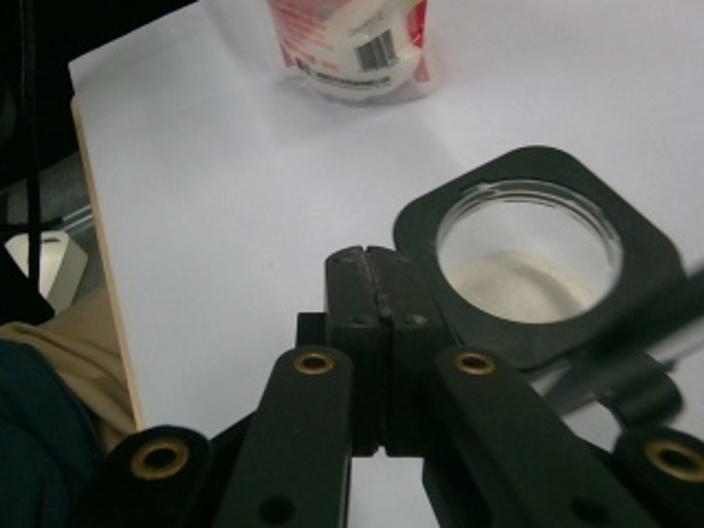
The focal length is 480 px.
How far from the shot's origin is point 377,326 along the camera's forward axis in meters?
0.081

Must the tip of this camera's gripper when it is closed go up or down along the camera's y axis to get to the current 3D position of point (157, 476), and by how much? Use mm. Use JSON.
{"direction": "down", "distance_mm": 18}

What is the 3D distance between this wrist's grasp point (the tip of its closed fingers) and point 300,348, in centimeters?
3.9

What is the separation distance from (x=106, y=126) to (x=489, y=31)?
1.017 feet

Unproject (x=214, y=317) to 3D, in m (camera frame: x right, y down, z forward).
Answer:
(-0.078, 0.030, 0.267)

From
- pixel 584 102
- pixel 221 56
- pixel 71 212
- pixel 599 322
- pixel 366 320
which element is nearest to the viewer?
pixel 366 320

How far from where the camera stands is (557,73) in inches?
12.37

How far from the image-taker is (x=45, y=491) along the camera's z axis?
24.9cm

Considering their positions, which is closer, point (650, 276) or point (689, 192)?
point (650, 276)

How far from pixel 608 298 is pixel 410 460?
110 millimetres

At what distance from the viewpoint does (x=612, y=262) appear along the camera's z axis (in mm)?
156

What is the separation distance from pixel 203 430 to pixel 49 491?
10.1cm

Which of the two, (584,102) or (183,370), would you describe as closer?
(183,370)

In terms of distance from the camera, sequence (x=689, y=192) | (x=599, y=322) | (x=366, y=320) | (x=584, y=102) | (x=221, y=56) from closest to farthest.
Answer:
1. (x=366, y=320)
2. (x=599, y=322)
3. (x=689, y=192)
4. (x=584, y=102)
5. (x=221, y=56)

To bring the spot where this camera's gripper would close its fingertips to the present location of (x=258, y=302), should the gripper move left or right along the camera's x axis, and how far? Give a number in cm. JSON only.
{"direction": "left", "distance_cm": 5.5}

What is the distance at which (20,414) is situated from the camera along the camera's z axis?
0.272 meters

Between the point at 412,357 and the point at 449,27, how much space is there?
347mm

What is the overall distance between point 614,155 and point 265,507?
0.935 feet

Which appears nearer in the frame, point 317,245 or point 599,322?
point 599,322

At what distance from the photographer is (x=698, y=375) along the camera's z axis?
20.4cm

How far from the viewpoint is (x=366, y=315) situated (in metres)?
0.083

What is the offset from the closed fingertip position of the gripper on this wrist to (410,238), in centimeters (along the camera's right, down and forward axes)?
(1.7, -1.5, 5.6)

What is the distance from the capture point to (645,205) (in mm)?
251

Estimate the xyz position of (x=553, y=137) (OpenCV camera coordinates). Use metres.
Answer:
(0.118, -0.075, 0.287)

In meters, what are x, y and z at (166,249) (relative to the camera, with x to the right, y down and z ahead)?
(-0.120, -0.009, 0.302)

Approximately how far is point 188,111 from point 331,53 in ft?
0.467

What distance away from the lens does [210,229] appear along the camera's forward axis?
30.2 centimetres
